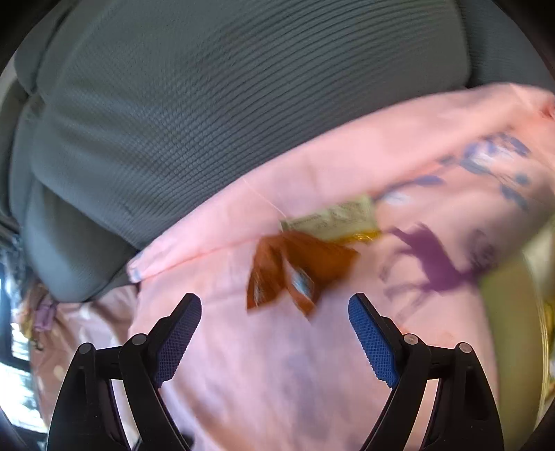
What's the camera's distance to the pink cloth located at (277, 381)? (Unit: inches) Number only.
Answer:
6
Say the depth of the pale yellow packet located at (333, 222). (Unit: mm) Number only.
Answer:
189
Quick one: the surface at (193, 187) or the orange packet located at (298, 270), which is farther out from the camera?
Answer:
surface at (193, 187)
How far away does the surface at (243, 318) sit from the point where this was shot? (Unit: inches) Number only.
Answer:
8
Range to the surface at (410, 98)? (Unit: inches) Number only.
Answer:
6
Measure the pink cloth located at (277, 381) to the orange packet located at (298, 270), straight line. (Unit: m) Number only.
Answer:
0.11
